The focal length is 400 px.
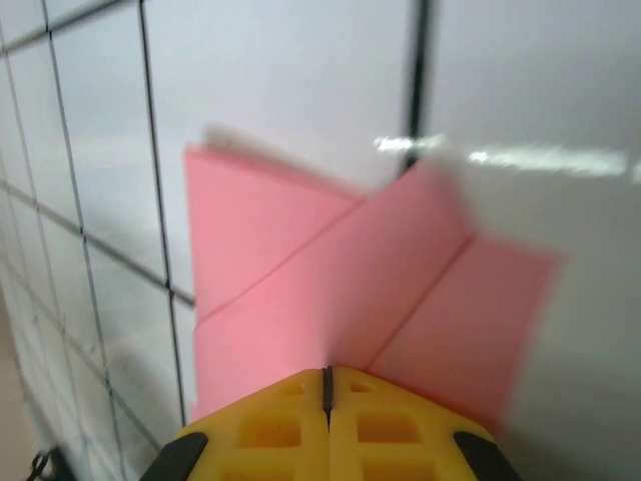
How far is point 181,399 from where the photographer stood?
0.17m

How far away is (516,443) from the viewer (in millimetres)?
67

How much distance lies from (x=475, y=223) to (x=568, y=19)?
0.03m

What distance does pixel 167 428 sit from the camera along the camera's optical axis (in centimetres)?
18.7

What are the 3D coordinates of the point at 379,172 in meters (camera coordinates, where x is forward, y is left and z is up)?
(0.075, -0.011, 0.014)

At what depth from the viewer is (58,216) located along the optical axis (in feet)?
0.81

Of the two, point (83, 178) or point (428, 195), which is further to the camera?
point (83, 178)

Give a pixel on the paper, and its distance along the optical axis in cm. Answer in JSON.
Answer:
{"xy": [331, 281], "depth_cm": 8.9}

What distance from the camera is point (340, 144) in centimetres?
7.9

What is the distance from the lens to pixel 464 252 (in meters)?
0.07

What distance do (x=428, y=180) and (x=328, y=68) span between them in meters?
0.03

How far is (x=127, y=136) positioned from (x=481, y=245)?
13.7 centimetres

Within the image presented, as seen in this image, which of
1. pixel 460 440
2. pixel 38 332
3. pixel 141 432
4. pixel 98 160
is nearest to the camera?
pixel 460 440

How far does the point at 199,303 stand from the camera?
135 mm

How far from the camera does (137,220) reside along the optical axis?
159 mm

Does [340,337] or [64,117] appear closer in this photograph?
[340,337]

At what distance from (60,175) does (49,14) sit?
8.2 cm

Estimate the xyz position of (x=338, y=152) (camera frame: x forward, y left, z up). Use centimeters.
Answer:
(8.0, -0.4, 1.9)
